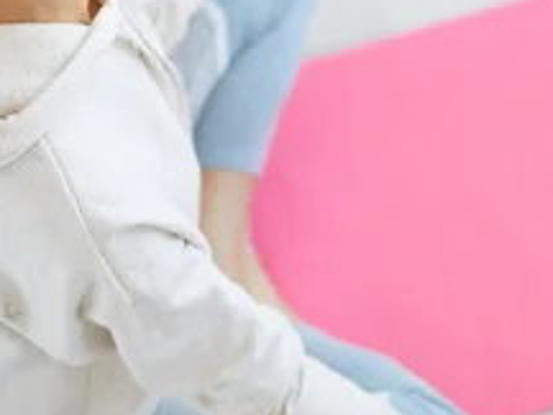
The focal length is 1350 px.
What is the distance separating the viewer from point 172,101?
1112 mm

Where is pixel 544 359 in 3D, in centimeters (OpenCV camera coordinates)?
(29, 16, 145)

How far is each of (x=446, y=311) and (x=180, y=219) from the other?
0.59 meters

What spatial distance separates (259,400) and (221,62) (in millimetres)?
463

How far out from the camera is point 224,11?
1385 mm

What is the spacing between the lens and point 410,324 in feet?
4.84

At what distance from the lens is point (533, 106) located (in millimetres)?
1588

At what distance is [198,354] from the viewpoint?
0.98 metres

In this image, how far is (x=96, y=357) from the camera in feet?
3.54

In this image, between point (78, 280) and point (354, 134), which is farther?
point (354, 134)

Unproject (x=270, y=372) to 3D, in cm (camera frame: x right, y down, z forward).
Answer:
(0, 12, 102)

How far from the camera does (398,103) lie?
1.61 metres

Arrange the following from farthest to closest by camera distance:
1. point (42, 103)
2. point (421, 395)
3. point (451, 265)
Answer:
point (451, 265)
point (421, 395)
point (42, 103)

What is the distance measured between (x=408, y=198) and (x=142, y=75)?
582 millimetres

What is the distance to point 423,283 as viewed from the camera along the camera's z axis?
4.90ft

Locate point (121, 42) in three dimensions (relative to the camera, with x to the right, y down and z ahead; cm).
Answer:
(-12, -12, 102)

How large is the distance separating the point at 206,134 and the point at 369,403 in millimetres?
414

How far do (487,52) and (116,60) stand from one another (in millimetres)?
741

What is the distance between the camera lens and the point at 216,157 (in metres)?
1.41

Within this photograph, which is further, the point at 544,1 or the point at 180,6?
the point at 544,1

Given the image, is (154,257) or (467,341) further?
(467,341)

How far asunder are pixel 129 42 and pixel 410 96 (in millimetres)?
649

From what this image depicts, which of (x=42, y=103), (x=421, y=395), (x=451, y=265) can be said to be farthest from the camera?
(x=451, y=265)
